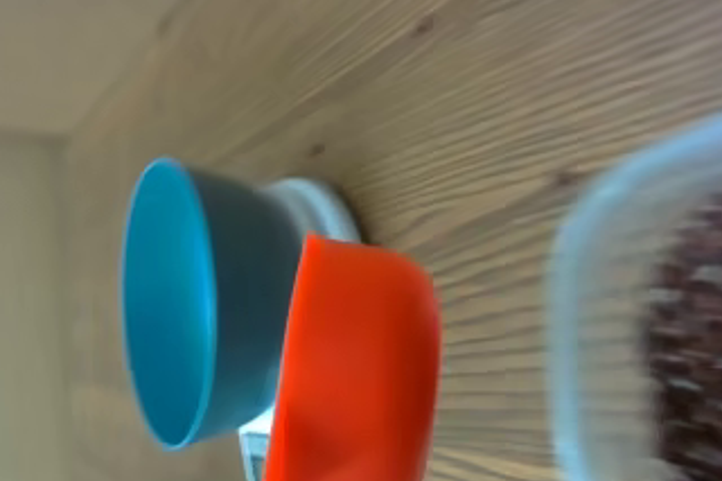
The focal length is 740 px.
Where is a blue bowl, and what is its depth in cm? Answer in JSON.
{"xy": [210, 240], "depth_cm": 35.7}
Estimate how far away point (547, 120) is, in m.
0.300
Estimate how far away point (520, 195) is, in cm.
31.5
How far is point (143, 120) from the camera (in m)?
0.787
